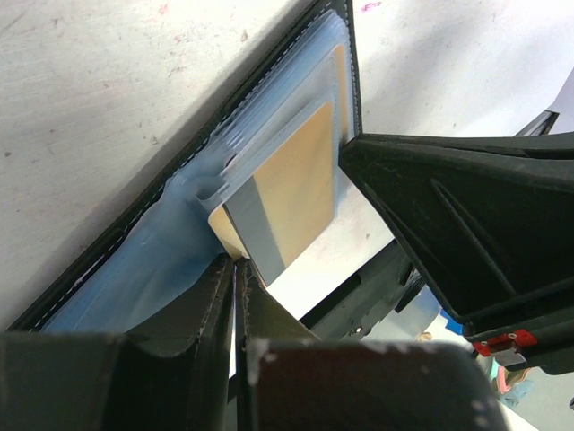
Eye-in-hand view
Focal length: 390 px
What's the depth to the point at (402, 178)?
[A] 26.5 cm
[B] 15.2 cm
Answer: B
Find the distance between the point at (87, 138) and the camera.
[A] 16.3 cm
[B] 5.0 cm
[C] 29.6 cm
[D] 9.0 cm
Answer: D
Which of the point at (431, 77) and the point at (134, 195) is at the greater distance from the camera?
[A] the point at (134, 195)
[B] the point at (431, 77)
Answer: B
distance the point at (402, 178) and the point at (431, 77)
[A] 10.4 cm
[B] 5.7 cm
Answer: A
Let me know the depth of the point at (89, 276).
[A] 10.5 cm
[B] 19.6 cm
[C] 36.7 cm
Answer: A
